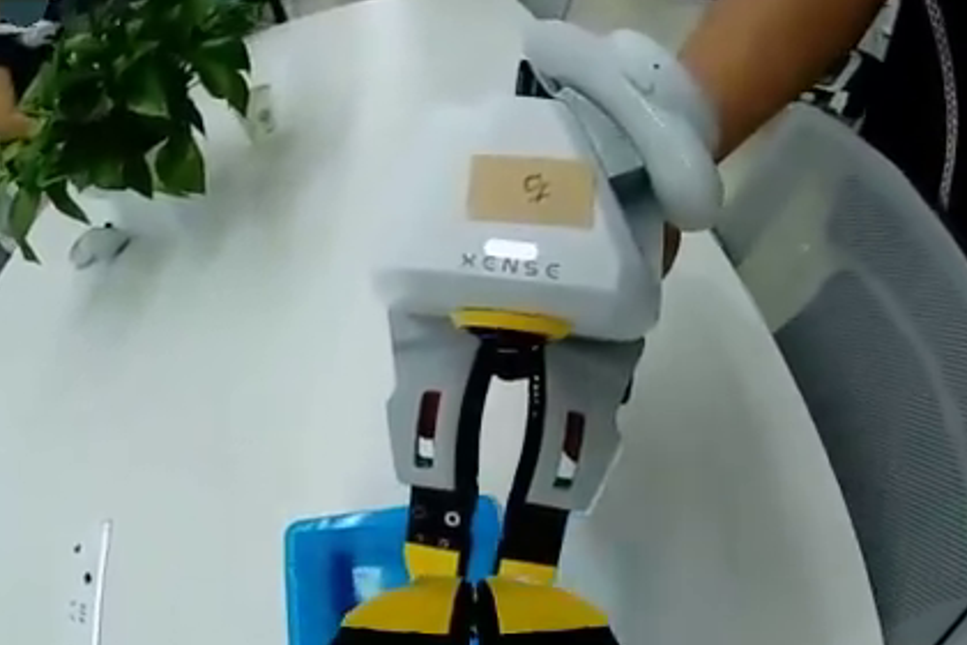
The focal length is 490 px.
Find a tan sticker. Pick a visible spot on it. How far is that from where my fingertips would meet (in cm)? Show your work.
Where the fingertips would meet: pixel (483, 587), depth ~ 11.6 cm
Tan sticker: pixel (514, 190), depth ~ 9.5 cm
Forward = object depth - fingertip depth = 9.5 - 11.6 = -2.1 cm
Right of the fingertips ~ 0.6 cm
Down from the fingertips ~ -9.3 cm
Total distance = sqrt(forward**2 + right**2 + down**2) = sqrt((-2.1)**2 + 0.6**2 + (-9.3)**2) = 9.6 cm
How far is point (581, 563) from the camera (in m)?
0.27
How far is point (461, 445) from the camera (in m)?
0.17
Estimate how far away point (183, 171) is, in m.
0.43
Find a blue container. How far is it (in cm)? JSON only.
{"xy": [346, 558], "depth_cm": 28.5}
